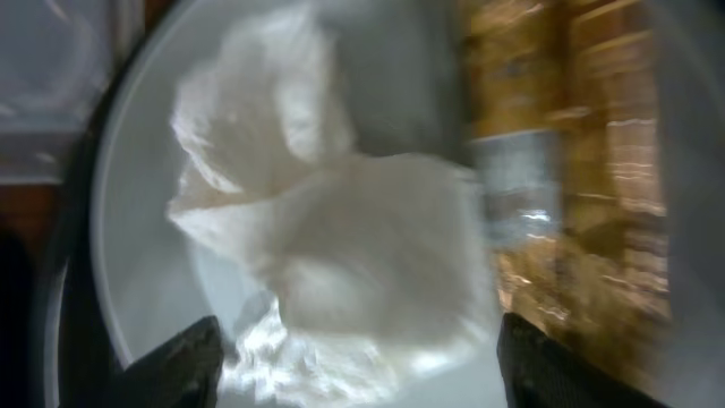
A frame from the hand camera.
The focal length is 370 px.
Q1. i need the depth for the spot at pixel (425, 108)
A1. About 0.118 m.

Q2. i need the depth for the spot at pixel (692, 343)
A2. About 0.120 m.

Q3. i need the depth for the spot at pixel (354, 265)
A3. About 0.093 m.

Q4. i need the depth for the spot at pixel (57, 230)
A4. About 0.136 m.

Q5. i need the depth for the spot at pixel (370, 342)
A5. About 0.098 m.

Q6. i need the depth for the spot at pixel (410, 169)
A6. About 0.096 m.

